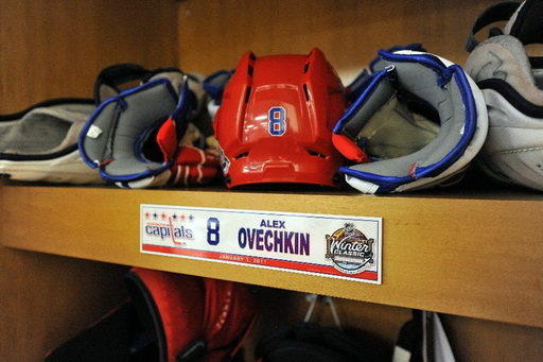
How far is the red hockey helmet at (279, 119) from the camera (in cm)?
54.7
